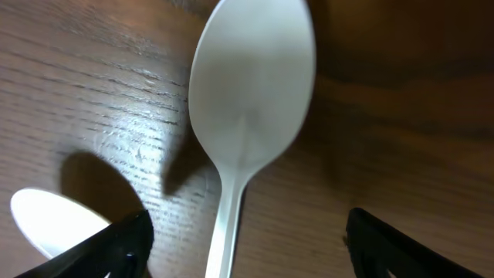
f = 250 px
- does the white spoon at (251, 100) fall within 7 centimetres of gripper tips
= Yes.
